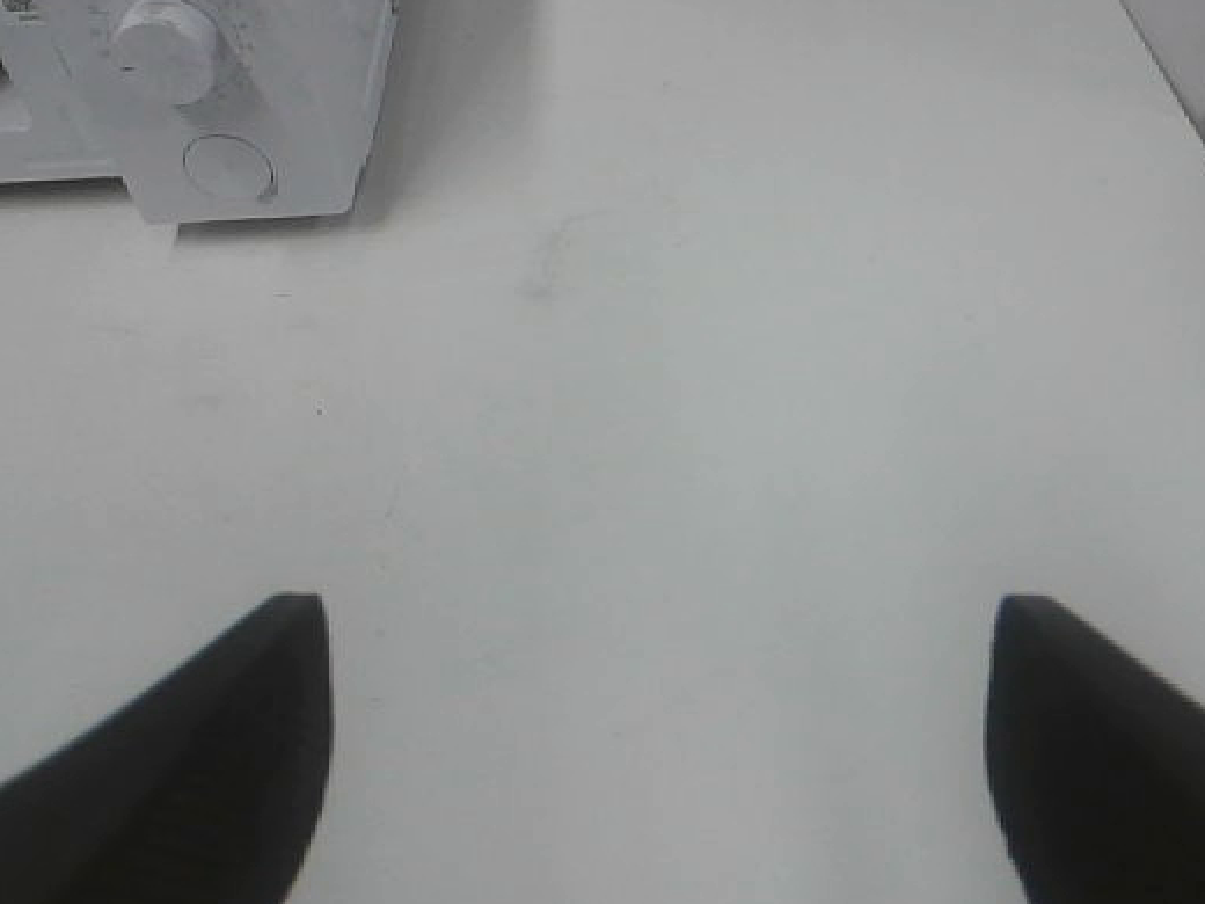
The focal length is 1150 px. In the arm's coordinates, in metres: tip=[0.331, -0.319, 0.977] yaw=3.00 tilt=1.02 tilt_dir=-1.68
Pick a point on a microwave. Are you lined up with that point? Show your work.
Microwave: pixel (170, 28)
Going straight down, the gripper lands: below the image
Error right in the image ≈ -0.182 m
Error up in the image ≈ 0.313 m
Image right, in the arm's axes = (cos(yaw), sin(yaw)) = (cos(3.00), sin(3.00)) = (-0.990, 0.141)
Image up, in the arm's axes = (-sin(yaw), cos(yaw)) = (-0.141, -0.990)
Move = error right * image right + error up * image up = -0.182 * (-0.990, 0.141) + 0.313 * (-0.141, -0.990) = (0.136, -0.336) m
Goal = tip + move = (0.331, -0.319) + (0.136, -0.336) = (0.467, -0.655) m
Length of the move = sqrt(0.136^2 + (-0.336)^2) = 0.362 m
Lined up (within 0.02 m)? 0.362 >= 0.02, so no
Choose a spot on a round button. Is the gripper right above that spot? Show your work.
Round button: pixel (228, 168)
Going straight down, the gripper lands: below the image
Error right in the image ≈ -0.189 m
Error up in the image ≈ 0.325 m
Image right, in the arm's axes = (cos(yaw), sin(yaw)) = (cos(3.00), sin(3.00)) = (-0.990, 0.141)
Image up, in the arm's axes = (-sin(yaw), cos(yaw)) = (-0.141, -0.990)
Move = error right * image right + error up * image up = -0.189 * (-0.990, 0.141) + 0.325 * (-0.141, -0.990) = (0.141, -0.348) m
Goal = tip + move = (0.331, -0.319) + (0.141, -0.348) = (0.472, -0.667) m
Length of the move = sqrt(0.141^2 + (-0.348)^2) = 0.375 m
Lined up (within 0.02 m)? 0.375 >= 0.02, so no
